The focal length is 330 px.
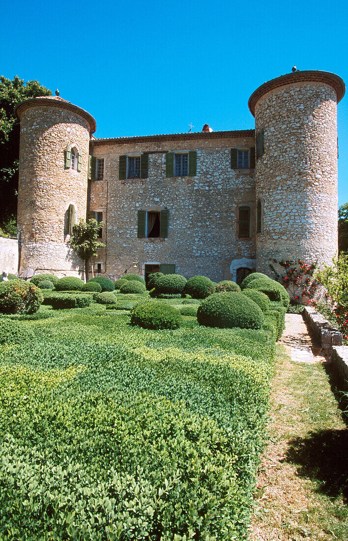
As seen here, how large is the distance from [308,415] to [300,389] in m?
0.89

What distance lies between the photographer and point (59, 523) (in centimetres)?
150

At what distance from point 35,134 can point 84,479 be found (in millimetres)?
18662

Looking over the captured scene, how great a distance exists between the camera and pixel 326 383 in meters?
5.05

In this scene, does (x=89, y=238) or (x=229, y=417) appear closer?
(x=229, y=417)

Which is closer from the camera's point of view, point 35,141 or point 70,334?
point 70,334

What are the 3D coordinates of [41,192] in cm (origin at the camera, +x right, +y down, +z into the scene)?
(-681, -403, 1689)

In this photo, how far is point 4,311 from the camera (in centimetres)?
878

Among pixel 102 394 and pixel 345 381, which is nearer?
pixel 102 394

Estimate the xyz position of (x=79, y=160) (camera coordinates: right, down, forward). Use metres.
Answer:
(-5.25, -6.09, 18.20)

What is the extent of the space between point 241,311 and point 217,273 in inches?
430

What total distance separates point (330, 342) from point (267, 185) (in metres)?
10.5

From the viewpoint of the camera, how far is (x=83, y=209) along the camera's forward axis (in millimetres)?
18781

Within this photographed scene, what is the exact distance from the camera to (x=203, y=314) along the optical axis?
23.9ft

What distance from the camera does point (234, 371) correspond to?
3.72 meters

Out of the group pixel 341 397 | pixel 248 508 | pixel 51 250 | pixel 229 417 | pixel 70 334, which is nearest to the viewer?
pixel 248 508

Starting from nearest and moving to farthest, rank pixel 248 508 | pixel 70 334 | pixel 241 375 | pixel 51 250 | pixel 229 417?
pixel 248 508, pixel 229 417, pixel 241 375, pixel 70 334, pixel 51 250

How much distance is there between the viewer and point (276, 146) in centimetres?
1530

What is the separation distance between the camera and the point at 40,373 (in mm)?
3656

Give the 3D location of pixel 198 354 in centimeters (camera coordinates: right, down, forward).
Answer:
(34, 114, 444)

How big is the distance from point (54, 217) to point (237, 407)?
1613 centimetres

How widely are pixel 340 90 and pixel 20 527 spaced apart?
18.7 metres

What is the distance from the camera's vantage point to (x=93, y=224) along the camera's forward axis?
18203 millimetres
